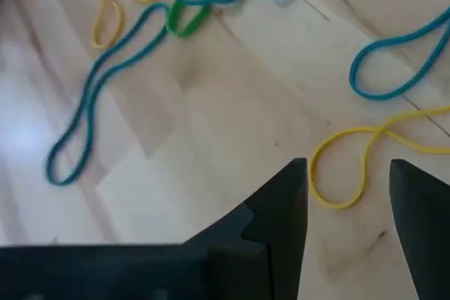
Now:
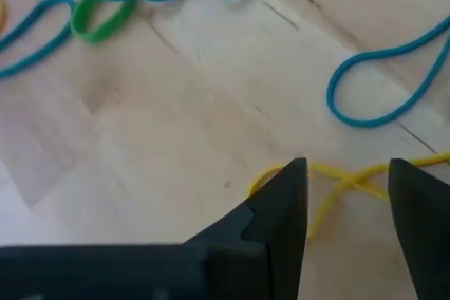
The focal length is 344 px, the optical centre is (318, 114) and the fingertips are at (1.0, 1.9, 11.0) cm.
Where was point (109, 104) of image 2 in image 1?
[195, 85]
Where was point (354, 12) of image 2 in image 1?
[374, 5]
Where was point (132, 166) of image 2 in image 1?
[212, 131]
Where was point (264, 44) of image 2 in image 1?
[304, 36]
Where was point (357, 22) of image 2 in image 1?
[376, 13]
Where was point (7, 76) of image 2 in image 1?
[128, 66]
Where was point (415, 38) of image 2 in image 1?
[423, 26]
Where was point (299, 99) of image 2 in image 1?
[329, 79]
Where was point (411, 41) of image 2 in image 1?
[420, 28]
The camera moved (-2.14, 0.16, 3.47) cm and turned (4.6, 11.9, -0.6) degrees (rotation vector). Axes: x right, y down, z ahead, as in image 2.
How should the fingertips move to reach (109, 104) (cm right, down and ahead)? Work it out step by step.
In image 1: (195, 85)
Lens distortion: small
Corrected for the turn = (195, 85) rotated by (-4.6, -11.9, 0.6) degrees = (107, 109)
Shift in y = 109 − 104 = 5 px, too small to triangulate
Depth by eye ≈ 14.7 cm
Right of the camera ≈ -9.1 cm
Down from the camera ≈ -0.4 cm
From the fingertips = (right, down, depth) − fingertips = (-9.1, -0.4, 14.7) − (1.0, 1.9, 11.0) = (-10.1, -2.3, 3.7) cm
Between the fingers? no
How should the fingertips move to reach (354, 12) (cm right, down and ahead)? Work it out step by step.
In image 1: (374, 5)
Lens distortion: small
Corrected for the turn = (374, 5) rotated by (-4.6, -11.9, 0.6) degrees = (303, 36)
Shift in x = 303 − 354 = -51 px
Pixels from centre = 303 − 318 = -15 px
Depth = (focal length × move right − pixels from centre × move ahead) ÷ shift = (344 × (-2.14) − (-15) × 3.47) ÷ (-51) = (-736.16 − (-52.05)) ÷ (-51) = -684.11 ÷ (-51) = 13.4 cm
Right of the camera = (x − centre x) × depth ÷ focal length = (354 − 318) × 13.4 ÷ 344 = 1.4 cm
Down from the camera = (y − centre y) × depth ÷ focal length = (12 − 114) × 13.4 ÷ 344 = -4.0 cm
From the fingertips = (right, down, depth) − fingertips = (1.4, -4.0, 13.4) − (1.0, 1.9, 11.0) = (0.4, -5.9, 2.4) cm
Between the fingers? no
